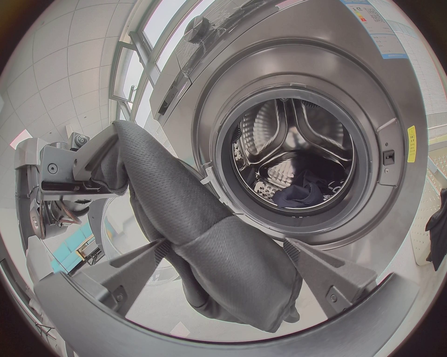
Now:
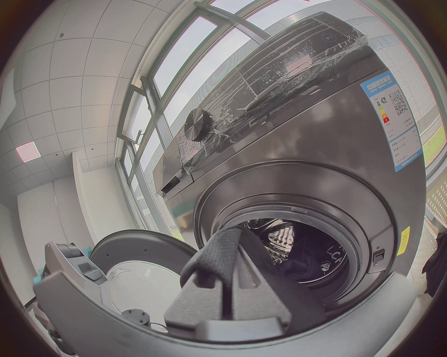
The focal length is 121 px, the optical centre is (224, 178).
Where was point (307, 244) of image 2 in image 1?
[308, 175]
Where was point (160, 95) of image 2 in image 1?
[152, 46]
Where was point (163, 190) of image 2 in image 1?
[160, 111]
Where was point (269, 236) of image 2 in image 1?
[269, 171]
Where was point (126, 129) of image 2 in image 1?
[117, 89]
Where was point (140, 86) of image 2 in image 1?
[129, 41]
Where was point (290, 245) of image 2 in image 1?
[289, 183]
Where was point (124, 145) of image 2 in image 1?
[117, 106]
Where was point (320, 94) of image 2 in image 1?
out of view
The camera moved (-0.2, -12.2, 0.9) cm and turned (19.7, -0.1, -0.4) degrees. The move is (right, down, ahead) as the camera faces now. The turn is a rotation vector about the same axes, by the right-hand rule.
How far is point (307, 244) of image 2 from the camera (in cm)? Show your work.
In image 1: (308, 175)
Lens distortion: too large to triangulate
Depth ≈ 35.3 cm
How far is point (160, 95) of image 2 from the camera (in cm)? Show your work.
In image 1: (152, 46)
Lens distortion: too large to triangulate
Depth ≈ 146.3 cm
